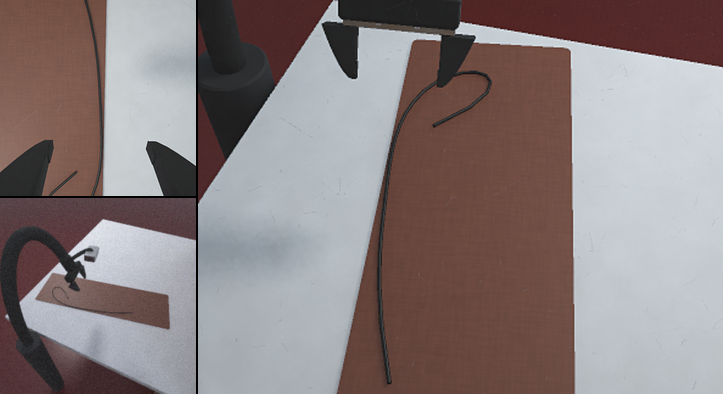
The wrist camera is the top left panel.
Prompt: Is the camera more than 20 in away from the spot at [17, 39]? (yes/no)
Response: no

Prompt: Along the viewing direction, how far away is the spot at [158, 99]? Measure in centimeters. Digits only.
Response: 28.4

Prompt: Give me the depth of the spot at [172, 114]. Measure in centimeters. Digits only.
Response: 28.7

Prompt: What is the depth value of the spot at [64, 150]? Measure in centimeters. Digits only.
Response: 26.1

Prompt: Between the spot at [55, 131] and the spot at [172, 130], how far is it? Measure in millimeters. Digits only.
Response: 199

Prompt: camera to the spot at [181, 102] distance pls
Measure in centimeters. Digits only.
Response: 28.9

